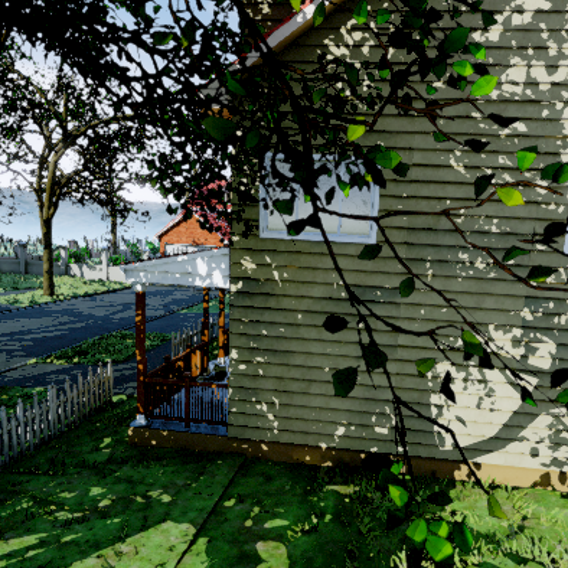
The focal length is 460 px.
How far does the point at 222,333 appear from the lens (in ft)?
43.6

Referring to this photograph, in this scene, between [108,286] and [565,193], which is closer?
[565,193]

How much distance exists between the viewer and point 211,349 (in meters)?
16.3

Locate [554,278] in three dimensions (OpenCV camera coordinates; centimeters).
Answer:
(439, -7, 708)

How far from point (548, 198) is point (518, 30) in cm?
253

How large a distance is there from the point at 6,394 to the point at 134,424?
198 inches

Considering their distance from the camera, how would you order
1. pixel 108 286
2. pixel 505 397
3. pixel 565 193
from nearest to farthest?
pixel 565 193 < pixel 505 397 < pixel 108 286

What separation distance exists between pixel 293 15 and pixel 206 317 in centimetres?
715

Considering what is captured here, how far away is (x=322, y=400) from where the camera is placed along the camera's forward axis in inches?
320

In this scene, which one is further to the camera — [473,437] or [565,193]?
[473,437]

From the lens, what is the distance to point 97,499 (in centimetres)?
722

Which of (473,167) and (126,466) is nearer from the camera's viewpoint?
(473,167)

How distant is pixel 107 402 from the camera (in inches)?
443

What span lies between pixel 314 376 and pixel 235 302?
1938 mm

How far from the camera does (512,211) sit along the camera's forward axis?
7143 mm

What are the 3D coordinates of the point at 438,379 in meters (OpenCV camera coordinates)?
(2.70, 1.68, 7.64)

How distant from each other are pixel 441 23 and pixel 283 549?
800 cm

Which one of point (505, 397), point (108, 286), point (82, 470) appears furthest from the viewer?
point (108, 286)

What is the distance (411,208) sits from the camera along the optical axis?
7.49 meters

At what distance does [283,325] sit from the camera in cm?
817

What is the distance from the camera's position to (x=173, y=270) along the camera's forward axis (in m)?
8.53

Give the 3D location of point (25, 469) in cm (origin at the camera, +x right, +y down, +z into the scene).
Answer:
(-443, 325, 829)

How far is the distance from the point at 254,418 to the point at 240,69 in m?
5.92
